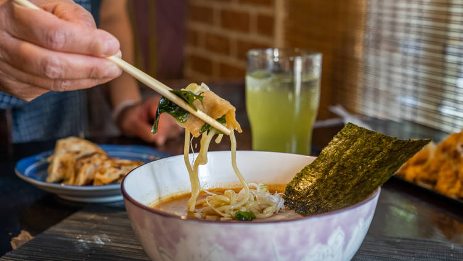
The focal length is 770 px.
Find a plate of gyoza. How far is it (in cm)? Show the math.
Location: (84, 169)
Endpoints: (16, 174), (168, 155)
Size in the image = √((168 − 16)² + (174 − 155)²) = 153 px
Real size ≈ 16.3 cm
Distance = focal length × real size / size in the image = 770 × 16.3 / 153 = 82.0 cm
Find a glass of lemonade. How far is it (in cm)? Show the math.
Location: (283, 98)
Endpoints: (281, 151), (284, 49)
Size in the image = √((284 − 281)² + (151 − 49)²) = 102 px
Real size ≈ 12.2 cm
Distance = focal length × real size / size in the image = 770 × 12.2 / 102 = 92.1 cm
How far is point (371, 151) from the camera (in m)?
0.633
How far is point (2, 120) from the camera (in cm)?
100.4
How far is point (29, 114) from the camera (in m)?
1.224
